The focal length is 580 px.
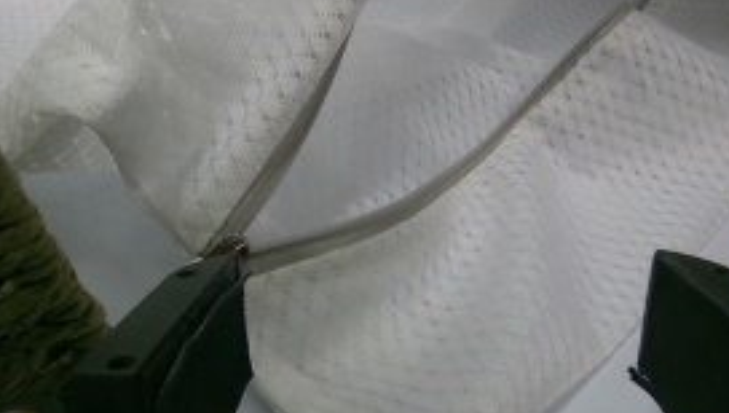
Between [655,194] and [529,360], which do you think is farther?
[655,194]

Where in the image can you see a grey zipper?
(451, 178)

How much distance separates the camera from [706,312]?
0.076 metres

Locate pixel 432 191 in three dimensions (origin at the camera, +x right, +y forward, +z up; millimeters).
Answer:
(24, 204, 5)

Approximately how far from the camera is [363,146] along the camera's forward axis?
216 mm

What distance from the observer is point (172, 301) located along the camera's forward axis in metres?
0.081

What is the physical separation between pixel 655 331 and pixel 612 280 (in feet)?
0.357

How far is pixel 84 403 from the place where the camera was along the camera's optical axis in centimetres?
6.5

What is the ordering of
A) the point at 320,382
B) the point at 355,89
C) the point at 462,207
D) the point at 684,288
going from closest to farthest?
the point at 684,288, the point at 320,382, the point at 462,207, the point at 355,89

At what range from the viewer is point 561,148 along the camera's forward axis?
0.228 meters

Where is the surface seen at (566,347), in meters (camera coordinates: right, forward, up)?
(0.059, 0.165, -0.041)

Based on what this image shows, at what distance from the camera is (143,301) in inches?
3.21

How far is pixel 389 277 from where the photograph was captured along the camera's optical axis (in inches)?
7.03

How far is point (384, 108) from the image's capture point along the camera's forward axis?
0.756ft

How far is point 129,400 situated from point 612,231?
18.3 cm

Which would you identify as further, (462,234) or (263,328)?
(462,234)

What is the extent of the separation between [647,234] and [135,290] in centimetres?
17.6

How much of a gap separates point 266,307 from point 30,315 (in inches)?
3.18
